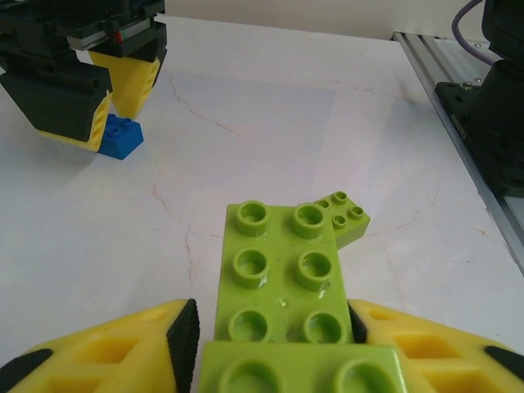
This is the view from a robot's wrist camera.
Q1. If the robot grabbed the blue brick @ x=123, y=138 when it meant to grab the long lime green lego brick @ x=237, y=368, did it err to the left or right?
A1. left

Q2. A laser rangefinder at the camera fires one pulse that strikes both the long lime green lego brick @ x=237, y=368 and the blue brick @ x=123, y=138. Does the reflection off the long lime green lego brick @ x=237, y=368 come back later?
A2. no

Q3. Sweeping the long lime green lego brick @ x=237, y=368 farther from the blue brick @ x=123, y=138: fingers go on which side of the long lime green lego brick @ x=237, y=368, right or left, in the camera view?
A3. left

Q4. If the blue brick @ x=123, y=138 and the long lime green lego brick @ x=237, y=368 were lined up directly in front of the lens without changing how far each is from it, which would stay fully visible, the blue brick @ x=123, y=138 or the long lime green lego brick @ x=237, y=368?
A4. the long lime green lego brick

